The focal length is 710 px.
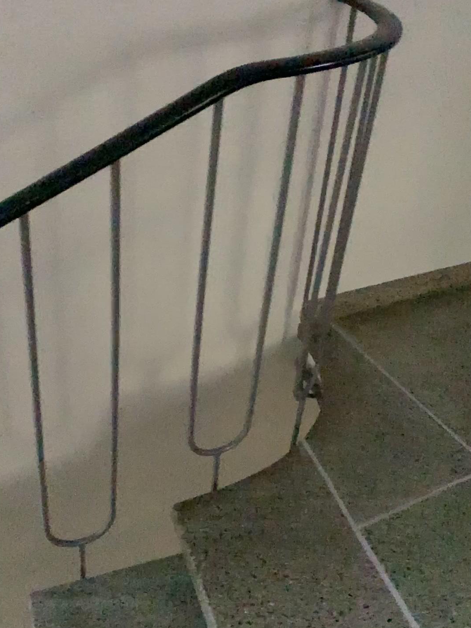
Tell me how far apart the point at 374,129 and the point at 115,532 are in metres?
1.38

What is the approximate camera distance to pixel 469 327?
2.19 metres

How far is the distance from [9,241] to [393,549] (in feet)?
3.42

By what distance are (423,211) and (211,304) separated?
0.74m

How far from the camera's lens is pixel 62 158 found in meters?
1.49

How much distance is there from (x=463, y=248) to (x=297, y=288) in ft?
2.28

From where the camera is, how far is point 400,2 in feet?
5.60

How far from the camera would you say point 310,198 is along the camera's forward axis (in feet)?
6.19

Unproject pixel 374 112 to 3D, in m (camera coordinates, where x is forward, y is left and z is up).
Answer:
(1.82, -0.36, 0.52)

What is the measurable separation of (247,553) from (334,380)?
654mm

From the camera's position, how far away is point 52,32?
4.43ft

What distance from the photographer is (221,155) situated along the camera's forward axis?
173 cm

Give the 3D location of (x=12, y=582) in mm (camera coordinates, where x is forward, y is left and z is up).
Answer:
(2112, 662, -799)

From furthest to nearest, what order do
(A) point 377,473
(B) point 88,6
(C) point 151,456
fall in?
(C) point 151,456 → (A) point 377,473 → (B) point 88,6

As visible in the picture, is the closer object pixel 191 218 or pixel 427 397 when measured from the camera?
pixel 191 218

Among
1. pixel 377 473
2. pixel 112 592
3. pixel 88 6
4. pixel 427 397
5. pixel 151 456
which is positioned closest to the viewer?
pixel 88 6

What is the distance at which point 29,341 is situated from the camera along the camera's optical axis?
1.68 metres

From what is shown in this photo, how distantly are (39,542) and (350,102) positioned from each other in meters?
1.52

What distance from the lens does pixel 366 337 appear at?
6.88ft

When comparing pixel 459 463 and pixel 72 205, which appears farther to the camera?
pixel 459 463

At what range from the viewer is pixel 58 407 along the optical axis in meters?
1.85

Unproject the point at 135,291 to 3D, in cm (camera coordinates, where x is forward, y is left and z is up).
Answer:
(174, 24, 6)
